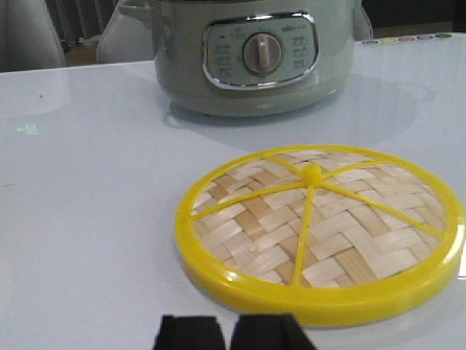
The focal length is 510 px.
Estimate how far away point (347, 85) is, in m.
0.676
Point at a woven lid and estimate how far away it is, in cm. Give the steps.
Position in the image: (358, 257)
Opposite edges: (177, 236), (464, 236)
Size in pixels = 464 - 177 = 287 px
Actual size ≈ 20.4 cm
Distance = focal length × actual size / size in pixels = 510 × 20.4 / 287 = 36.3 cm
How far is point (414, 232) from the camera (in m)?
0.355
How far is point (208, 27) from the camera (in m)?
0.528
